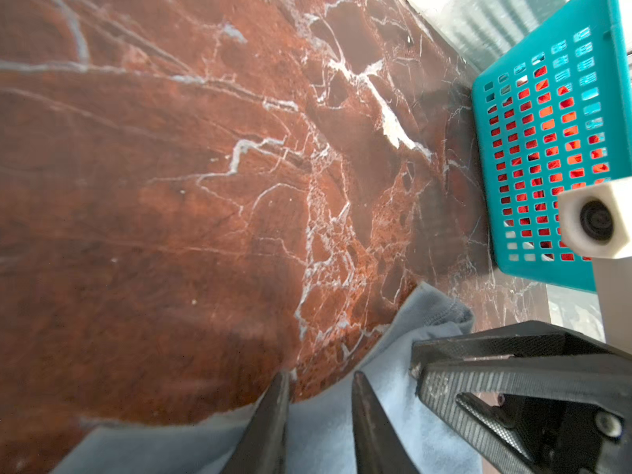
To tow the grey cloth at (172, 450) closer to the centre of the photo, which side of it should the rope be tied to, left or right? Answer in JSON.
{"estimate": "right"}
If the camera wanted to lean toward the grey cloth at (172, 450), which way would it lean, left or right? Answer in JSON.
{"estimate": "left"}
